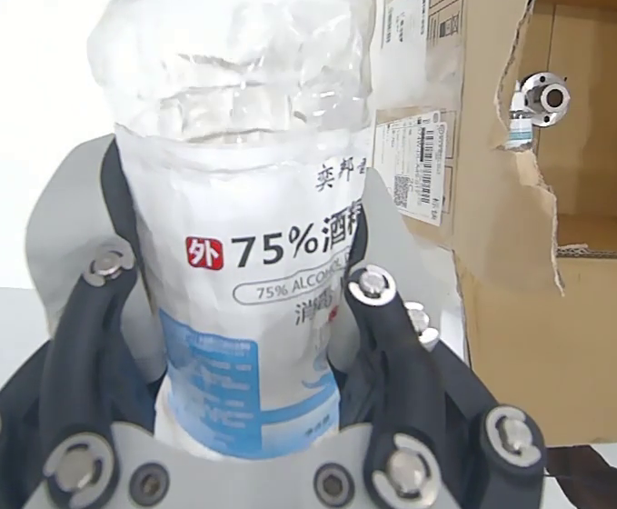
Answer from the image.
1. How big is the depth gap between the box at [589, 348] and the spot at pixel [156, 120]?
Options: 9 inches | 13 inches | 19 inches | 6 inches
9 inches
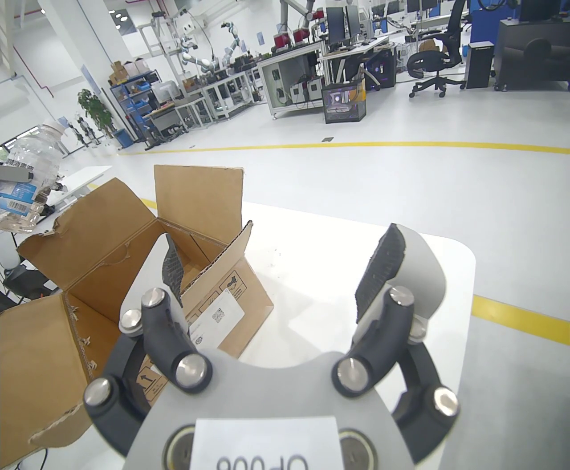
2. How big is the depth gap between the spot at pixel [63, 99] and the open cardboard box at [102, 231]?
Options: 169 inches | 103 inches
169 inches
